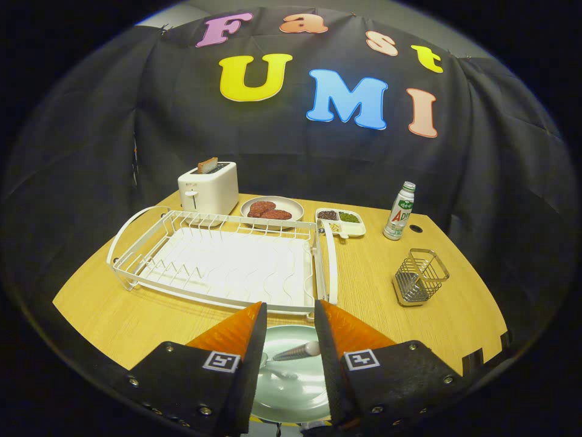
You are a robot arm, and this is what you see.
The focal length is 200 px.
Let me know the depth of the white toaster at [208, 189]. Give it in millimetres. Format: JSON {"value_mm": 478}
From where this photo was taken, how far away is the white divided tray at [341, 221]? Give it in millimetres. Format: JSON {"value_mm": 616}
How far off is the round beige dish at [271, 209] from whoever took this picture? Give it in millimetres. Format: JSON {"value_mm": 666}
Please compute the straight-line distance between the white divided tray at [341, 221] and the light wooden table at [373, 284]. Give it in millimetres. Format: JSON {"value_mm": 282}
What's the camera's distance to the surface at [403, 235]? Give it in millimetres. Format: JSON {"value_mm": 594}
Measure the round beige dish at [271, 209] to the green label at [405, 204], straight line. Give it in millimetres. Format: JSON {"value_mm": 423}
